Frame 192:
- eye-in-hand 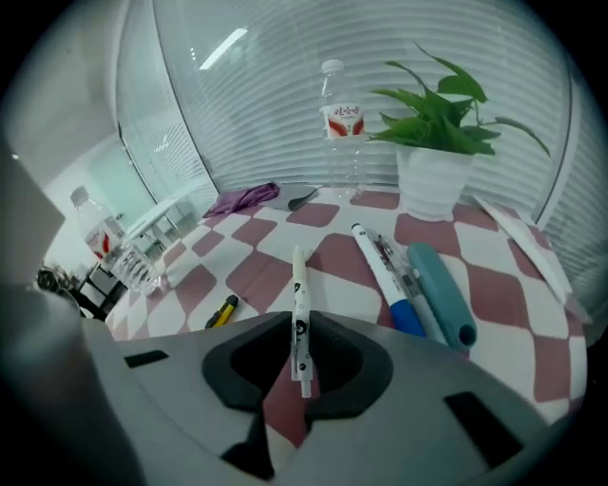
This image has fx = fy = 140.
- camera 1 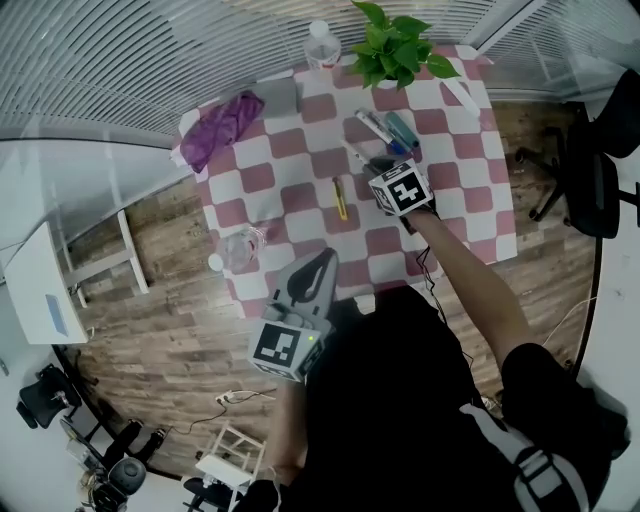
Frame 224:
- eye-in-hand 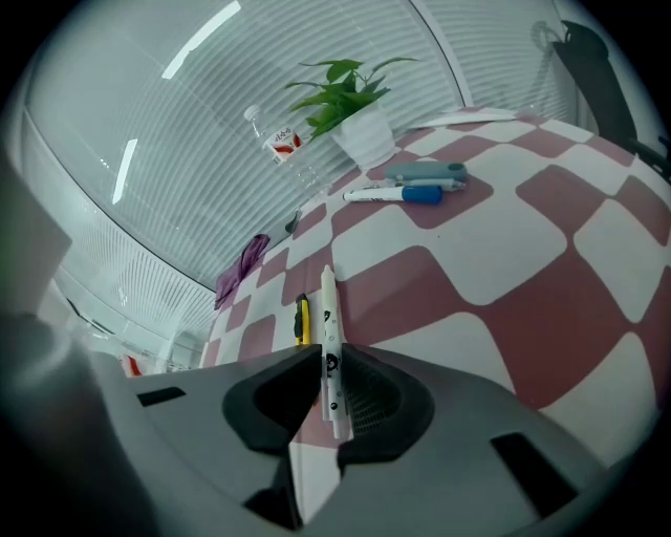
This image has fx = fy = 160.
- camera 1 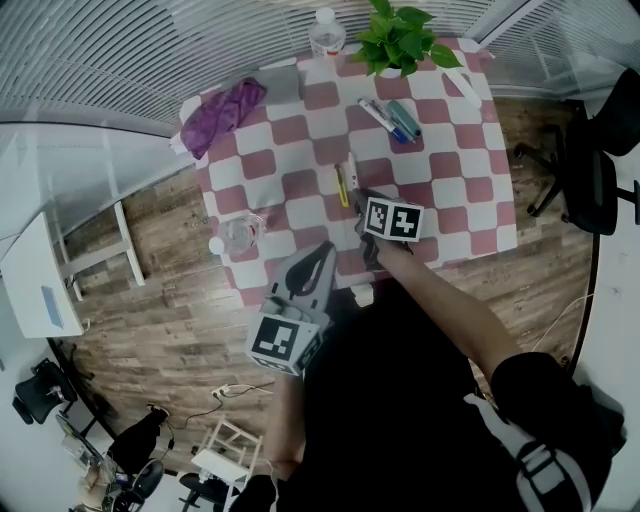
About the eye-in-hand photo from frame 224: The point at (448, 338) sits 7.4 centimeters from the camera.
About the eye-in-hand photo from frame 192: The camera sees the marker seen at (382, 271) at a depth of 11.9 centimeters.
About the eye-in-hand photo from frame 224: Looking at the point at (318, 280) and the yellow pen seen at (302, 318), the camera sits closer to the yellow pen seen at (302, 318).
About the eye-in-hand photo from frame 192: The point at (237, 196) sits 36.0 centimeters from the camera.
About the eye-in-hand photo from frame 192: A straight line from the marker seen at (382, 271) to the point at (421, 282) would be 3.6 centimeters long.
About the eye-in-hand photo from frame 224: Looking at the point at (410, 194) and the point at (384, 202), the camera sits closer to the point at (410, 194).
